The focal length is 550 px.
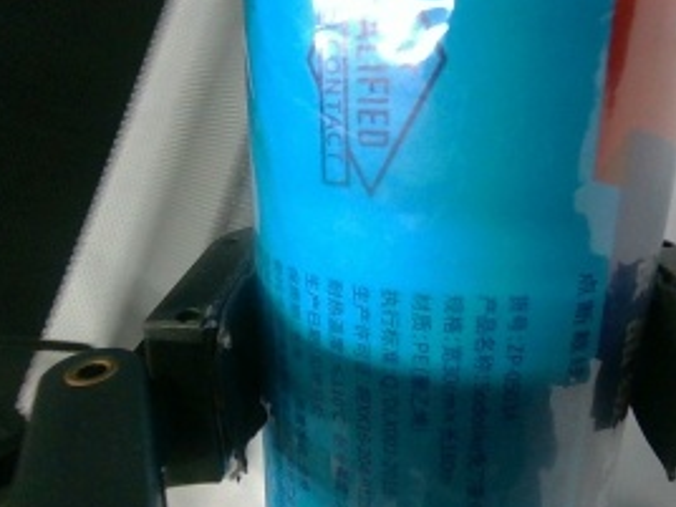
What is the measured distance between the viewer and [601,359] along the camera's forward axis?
6.6 centimetres

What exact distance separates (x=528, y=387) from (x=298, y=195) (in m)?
0.04

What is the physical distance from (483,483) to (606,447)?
0.068 ft

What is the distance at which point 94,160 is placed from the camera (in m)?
0.42

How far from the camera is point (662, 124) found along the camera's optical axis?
57mm

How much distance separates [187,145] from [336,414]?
0.34 m

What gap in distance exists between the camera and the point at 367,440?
0.07 meters

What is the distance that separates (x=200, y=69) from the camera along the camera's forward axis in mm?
387

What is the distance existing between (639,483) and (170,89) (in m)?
0.38

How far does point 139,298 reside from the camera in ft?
1.21

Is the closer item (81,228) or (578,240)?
(578,240)

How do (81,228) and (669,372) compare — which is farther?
(81,228)

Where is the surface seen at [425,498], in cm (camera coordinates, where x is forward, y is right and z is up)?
(6.8, 1.1, -3.0)

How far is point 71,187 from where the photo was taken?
40.5cm

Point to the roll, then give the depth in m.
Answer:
(442, 190), 0.055 m

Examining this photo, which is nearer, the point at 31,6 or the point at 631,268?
the point at 631,268

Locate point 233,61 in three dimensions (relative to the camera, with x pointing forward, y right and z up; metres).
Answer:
(0.362, -0.068, 0.126)

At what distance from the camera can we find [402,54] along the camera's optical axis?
5.2 cm
